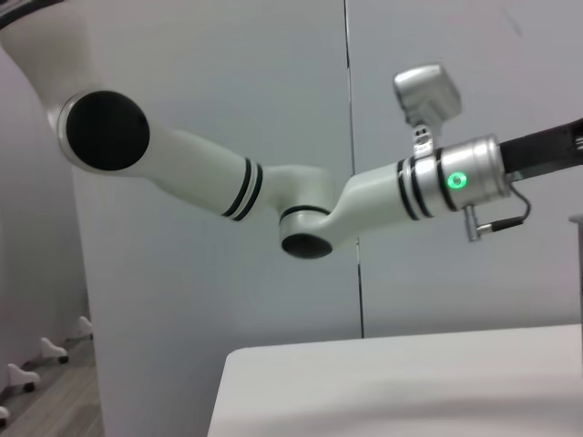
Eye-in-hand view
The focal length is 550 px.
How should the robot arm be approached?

Keep clear of its joints while it is powered, and avoid snagging the cable near its end.

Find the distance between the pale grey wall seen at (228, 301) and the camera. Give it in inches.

approx. 32.6 inches

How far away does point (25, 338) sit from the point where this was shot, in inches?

approx. 127.4 inches

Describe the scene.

A white robot arm with black bands reaches across the view in front of pale grey panels. A green light glows near its end, where a small device and a cable are attached. Below it is a plain white surface, and white feet with dark casters stand on the floor at the lower left.

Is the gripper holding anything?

Nothing visible

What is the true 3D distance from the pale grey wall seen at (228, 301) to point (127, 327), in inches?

approx. 6.0 inches

